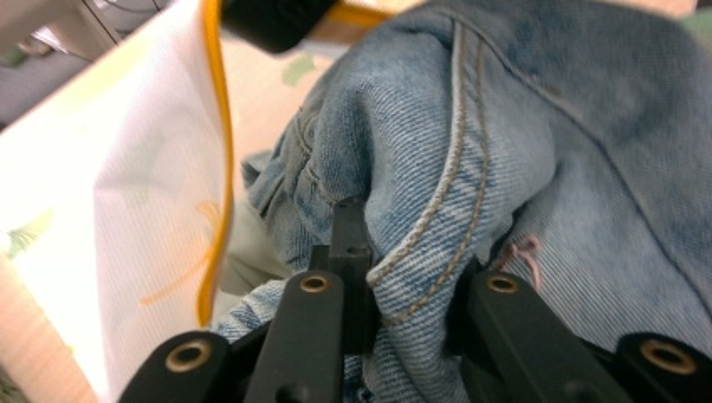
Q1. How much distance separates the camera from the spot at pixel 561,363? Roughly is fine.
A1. It's about 5 cm away.

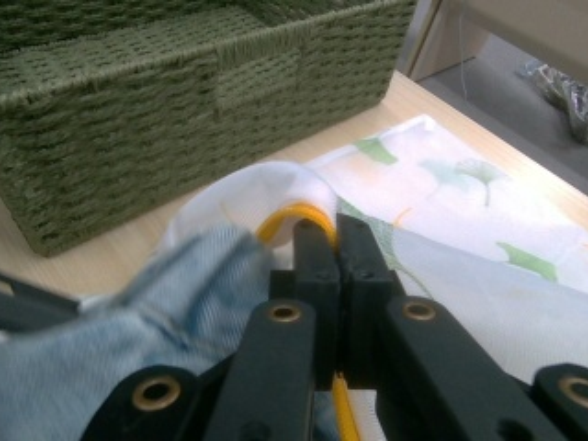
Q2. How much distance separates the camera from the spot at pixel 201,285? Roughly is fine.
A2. It's about 12 cm away.

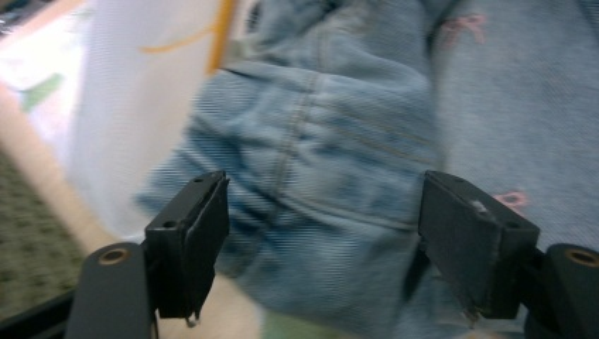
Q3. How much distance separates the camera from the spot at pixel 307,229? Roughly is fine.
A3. It's about 9 cm away.

